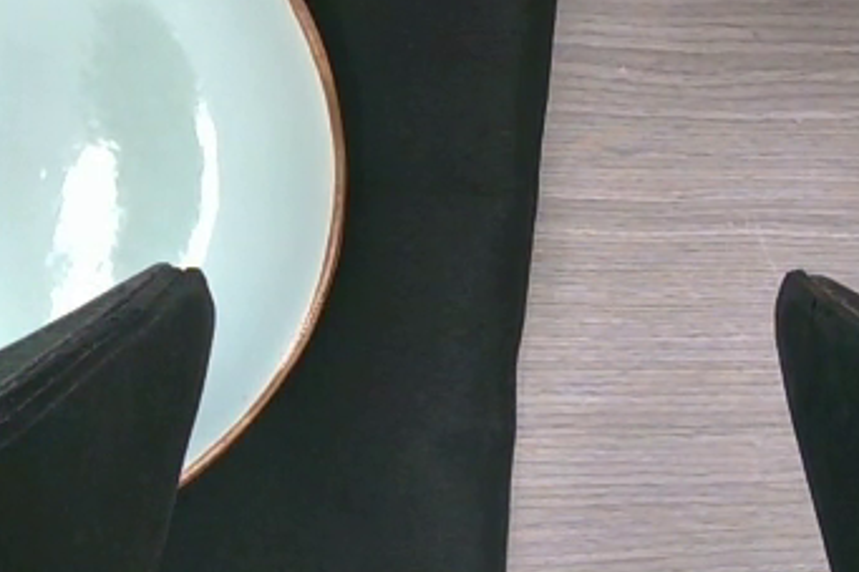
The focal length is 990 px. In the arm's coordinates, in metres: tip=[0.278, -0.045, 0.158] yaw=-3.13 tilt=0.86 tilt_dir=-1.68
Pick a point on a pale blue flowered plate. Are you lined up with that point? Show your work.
Pale blue flowered plate: pixel (16, 71)
Going straight down, the gripper lands at: (433, 221)
Offset right in the picture ≈ -0.112 m
Offset up in the picture ≈ 0.042 m
Picture right, in the arm's axes = (cos(yaw), sin(yaw)) = (cos(-3.13), sin(-3.13)) = (-1.000, -0.012)
Picture up, in the arm's axes = (-sin(yaw), cos(yaw)) = (0.012, -1.000)
Move = offset right × picture right + offset up × picture up = -0.112 × (-1.000, -0.012) + 0.042 × (0.012, -1.000) = (0.113, -0.041) m
Target = tip + move = (0.278, -0.045) + (0.113, -0.041) = (0.391, -0.086) m
Distance to move = √(0.113² + (-0.041)²) = 0.120 m
Lined up (within 0.02 m)? 0.120 ≥ 0.02, so no
